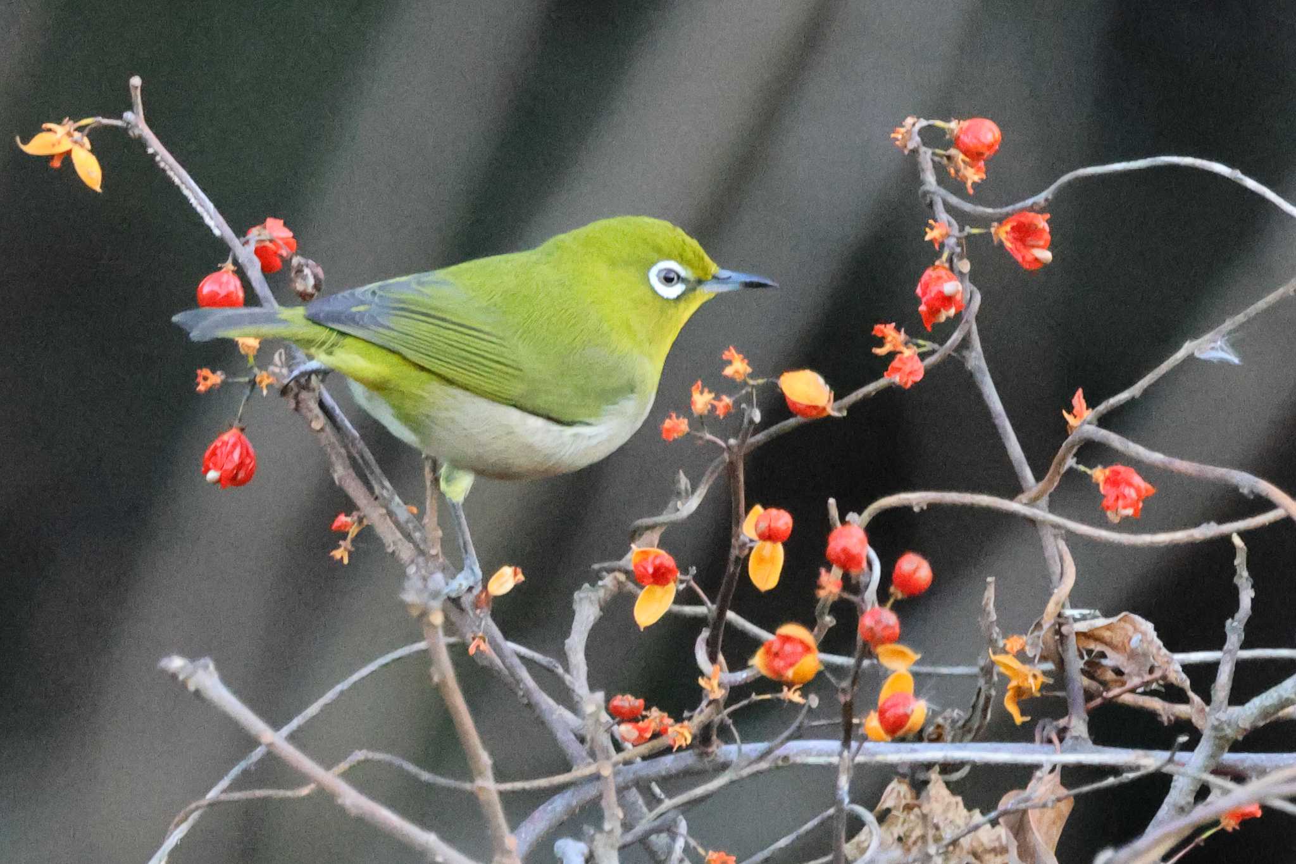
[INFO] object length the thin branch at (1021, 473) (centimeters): 10.4
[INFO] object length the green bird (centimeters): 11.9
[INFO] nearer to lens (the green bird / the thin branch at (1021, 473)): thin branch
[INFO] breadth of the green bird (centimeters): 4.5
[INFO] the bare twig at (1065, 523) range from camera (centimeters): 25.7
